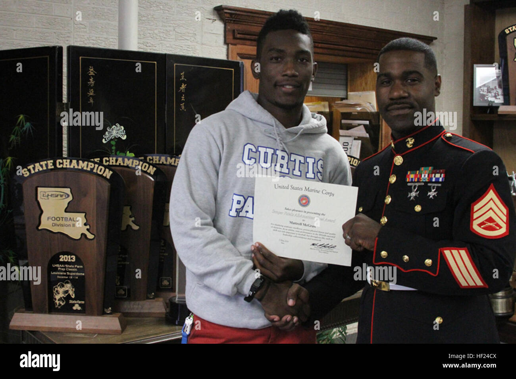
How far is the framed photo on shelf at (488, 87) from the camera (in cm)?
341.6
